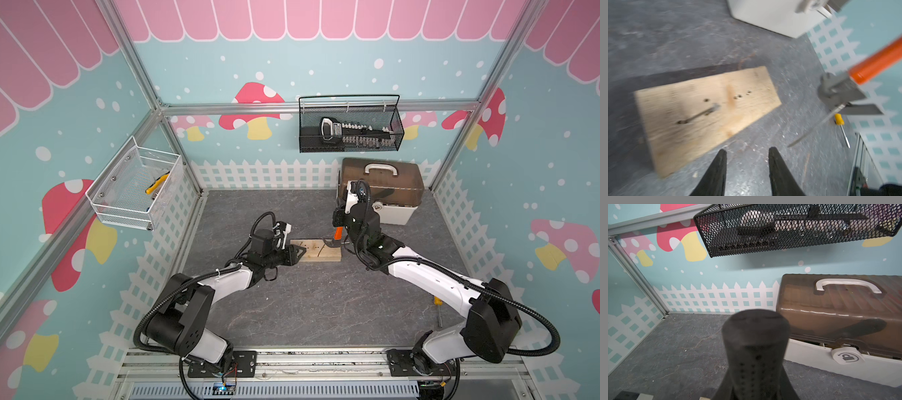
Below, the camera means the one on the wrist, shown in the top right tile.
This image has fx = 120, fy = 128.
Am I, at my fingertips, closer than 5 centimeters to the wood board located at (675,141)?
no
